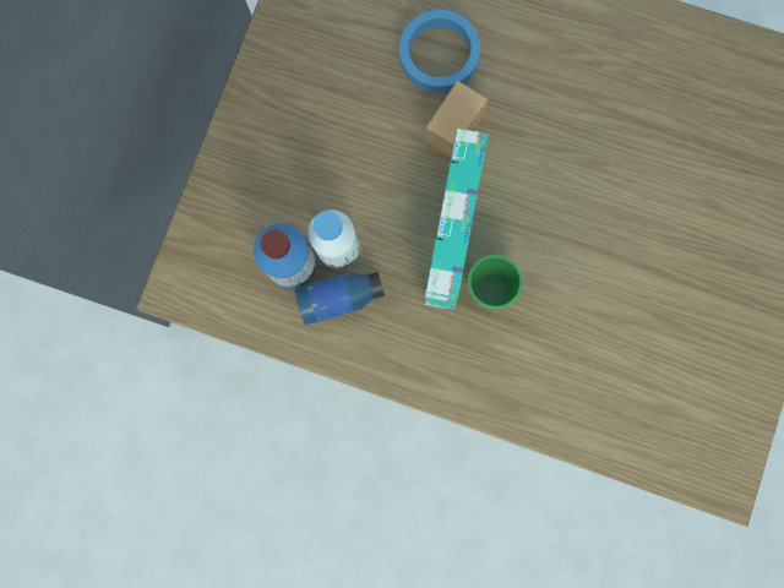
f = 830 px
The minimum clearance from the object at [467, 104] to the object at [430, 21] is 7mm.
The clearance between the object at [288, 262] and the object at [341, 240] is 4mm.
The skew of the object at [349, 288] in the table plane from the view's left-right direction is 16 deg.
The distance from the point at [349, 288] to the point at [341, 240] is 74mm.
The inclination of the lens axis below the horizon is 82 deg.
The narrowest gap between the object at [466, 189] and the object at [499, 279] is 8mm.
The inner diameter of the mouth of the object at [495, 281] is 55mm.
